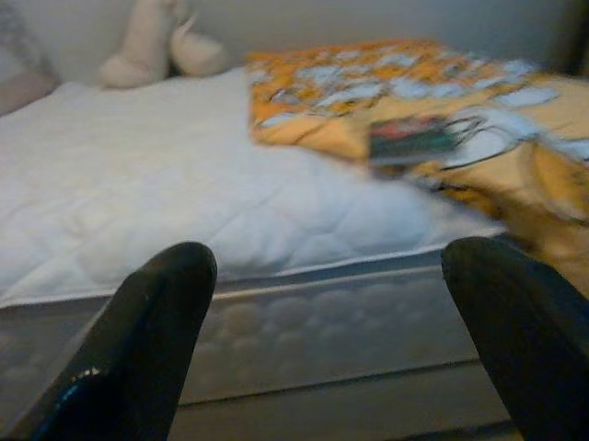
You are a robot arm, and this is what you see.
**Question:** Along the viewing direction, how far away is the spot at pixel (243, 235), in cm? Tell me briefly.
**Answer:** The distance between the lens and the spot at pixel (243, 235) is 54.1 centimeters.

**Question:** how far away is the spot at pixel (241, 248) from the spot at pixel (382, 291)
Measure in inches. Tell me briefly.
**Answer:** The spot at pixel (382, 291) and the spot at pixel (241, 248) are 8.5 inches apart.

